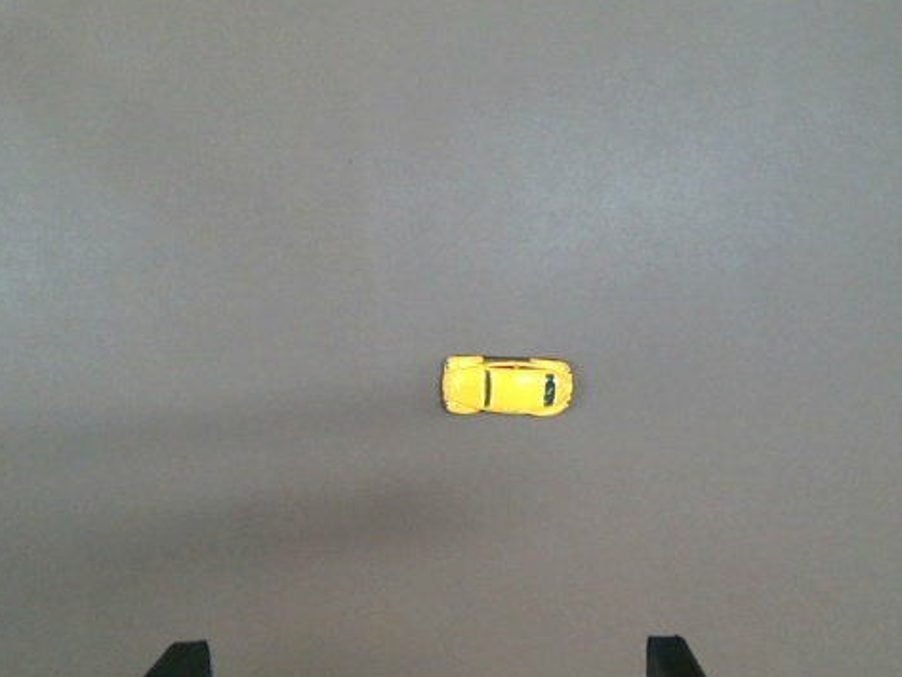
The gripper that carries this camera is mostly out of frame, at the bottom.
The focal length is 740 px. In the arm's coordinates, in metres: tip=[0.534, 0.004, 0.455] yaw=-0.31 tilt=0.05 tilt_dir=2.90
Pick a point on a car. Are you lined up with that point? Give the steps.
Car: pixel (504, 386)
Where the gripper would land: (489, 390)
Offset right in the picture: about 0.012 m
Offset up in the picture: about 0.003 m
Picture right, in the arm's axes = (cos(yaw), sin(yaw)) = (cos(-0.31), sin(-0.31)) = (0.952, -0.305)
Picture up, in the arm's axes = (-sin(yaw), cos(yaw)) = (0.305, 0.952)
Move = offset right * picture right + offset up * picture up = 0.012 * (0.952, -0.305) + 0.003 * (0.305, 0.952) = (0.012, -0.001) m
Target = tip + move = (0.534, 0.004) + (0.012, -0.001) = (0.546, 0.003) m
Distance to move = sqrt(0.012^2 + (-0.001)^2) = 0.012 m
Lined up (within 0.02 m)? 0.012 < 0.02, so yes
